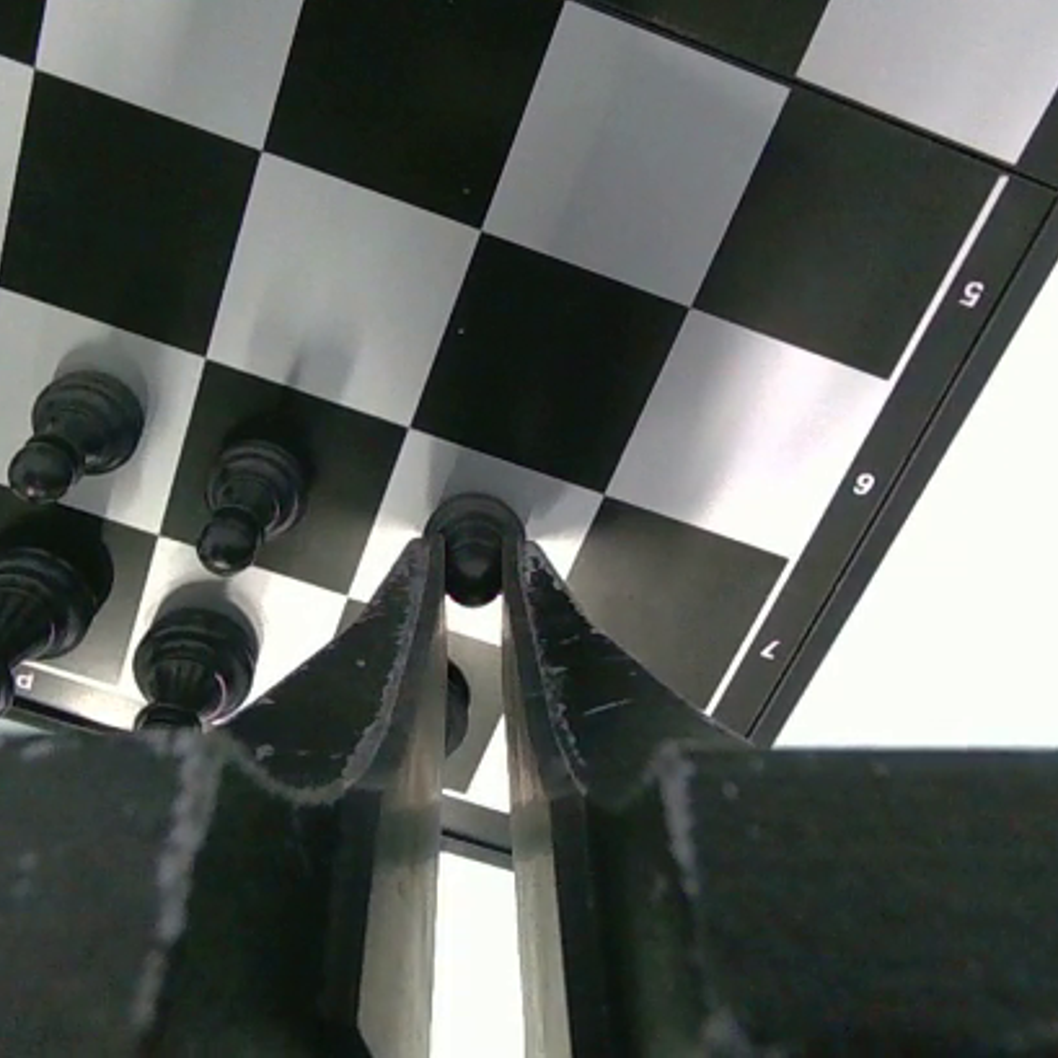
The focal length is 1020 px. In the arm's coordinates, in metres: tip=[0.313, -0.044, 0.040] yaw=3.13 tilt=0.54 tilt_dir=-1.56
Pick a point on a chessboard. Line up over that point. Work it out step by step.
Chessboard: at (622, 177)
Where the gripper would land: (474, 557)
Offset right in the picture ~ 0.020 m
Offset up in the picture ~ 0.053 m
Picture right, in the arm's axes = (cos(yaw), sin(yaw)) = (cos(3.13), sin(3.13)) = (-1.000, 0.012)
Picture up, in the arm's axes = (-sin(yaw), cos(yaw)) = (-0.012, -1.000)
Move = offset right * picture right + offset up * picture up = 0.020 * (-1.000, 0.012) + 0.053 * (-0.012, -1.000) = (-0.021, -0.053) m
New position = tip + move = (0.313, -0.044) + (-0.021, -0.053) = (0.292, -0.097) m
Length of the move = sqrt((-0.021)**2 + (-0.053)**2) = 0.057 m
Lined up already (within 0.02 m)? 0.057 >= 0.02, so no
